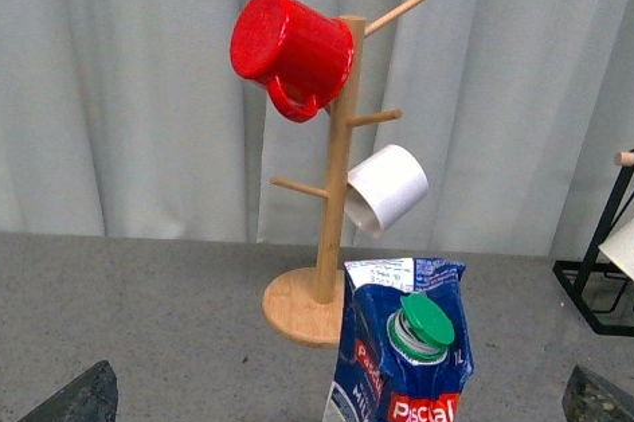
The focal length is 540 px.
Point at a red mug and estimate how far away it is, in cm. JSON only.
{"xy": [294, 50], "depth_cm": 37.8}
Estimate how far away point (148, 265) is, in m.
0.637
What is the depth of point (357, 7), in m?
0.557
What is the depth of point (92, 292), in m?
0.588
